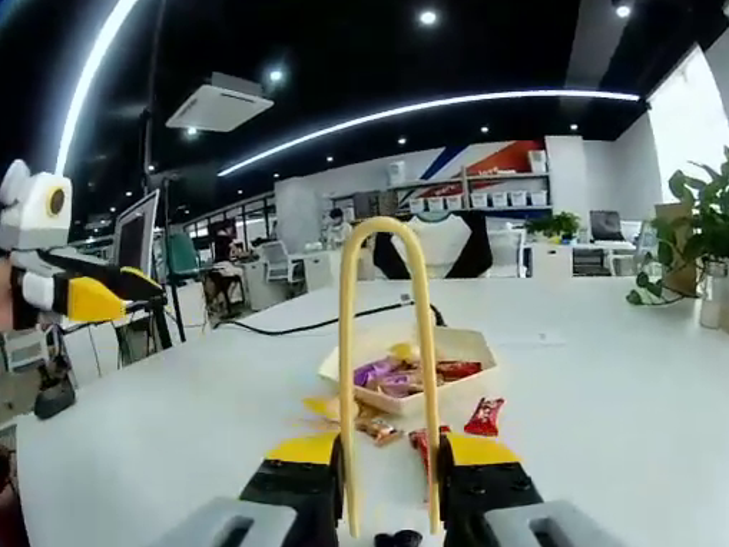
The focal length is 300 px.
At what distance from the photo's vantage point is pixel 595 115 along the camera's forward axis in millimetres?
3115

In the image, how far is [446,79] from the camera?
3.07 metres

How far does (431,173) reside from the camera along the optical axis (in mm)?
5003

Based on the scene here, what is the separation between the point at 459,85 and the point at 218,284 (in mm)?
4353

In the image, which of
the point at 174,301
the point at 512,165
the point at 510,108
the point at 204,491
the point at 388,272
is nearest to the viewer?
the point at 204,491

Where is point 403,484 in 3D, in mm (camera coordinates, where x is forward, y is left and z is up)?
(177, -25, -151)

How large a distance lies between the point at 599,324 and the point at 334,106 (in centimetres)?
420.2

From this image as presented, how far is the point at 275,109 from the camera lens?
3.57 m

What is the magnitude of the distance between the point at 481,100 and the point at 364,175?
8.287 ft

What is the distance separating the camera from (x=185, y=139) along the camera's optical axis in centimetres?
353.8

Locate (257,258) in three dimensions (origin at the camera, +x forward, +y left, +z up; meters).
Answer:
(4.320, 1.608, 0.243)

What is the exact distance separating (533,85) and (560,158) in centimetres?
150.9

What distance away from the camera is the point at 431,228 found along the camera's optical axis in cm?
118.4

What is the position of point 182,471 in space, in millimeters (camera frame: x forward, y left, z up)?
(189, 169, -170)

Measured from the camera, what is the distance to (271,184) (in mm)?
5472

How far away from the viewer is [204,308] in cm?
188.2

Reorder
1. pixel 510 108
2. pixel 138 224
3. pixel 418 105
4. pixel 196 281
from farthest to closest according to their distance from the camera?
pixel 510 108 > pixel 418 105 > pixel 196 281 > pixel 138 224

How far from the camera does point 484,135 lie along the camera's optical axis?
4598 mm

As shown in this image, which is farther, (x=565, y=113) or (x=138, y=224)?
(x=565, y=113)

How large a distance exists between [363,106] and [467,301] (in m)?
3.95

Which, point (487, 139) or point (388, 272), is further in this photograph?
point (487, 139)

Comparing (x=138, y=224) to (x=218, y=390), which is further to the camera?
(x=138, y=224)

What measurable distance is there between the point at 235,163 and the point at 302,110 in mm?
1724
